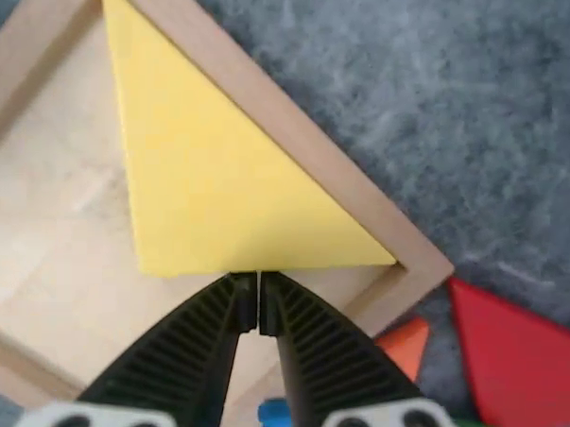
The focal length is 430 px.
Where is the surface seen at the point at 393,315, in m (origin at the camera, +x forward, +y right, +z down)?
(0.138, 0.035, 0.032)

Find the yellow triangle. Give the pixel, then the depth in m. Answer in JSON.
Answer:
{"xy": [217, 199], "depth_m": 0.119}

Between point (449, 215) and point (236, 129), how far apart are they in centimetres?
6.9

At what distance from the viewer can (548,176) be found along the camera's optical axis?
0.128 metres

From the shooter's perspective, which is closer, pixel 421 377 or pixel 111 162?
pixel 111 162

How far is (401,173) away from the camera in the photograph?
125mm

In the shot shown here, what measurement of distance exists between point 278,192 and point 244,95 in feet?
0.091

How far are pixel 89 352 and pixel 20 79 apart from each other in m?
0.086

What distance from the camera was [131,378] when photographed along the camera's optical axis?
84 millimetres

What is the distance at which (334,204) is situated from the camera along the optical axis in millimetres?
122

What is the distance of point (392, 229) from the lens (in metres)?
0.127

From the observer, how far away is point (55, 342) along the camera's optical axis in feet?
0.457

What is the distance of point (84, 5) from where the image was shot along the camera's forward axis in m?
0.104

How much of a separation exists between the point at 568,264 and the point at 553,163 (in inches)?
1.40

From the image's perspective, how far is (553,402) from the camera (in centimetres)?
15.3

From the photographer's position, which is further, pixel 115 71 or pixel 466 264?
pixel 466 264

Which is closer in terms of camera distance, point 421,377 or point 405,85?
point 405,85

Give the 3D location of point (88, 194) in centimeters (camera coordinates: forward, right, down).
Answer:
(12.3, -5.6, -0.6)
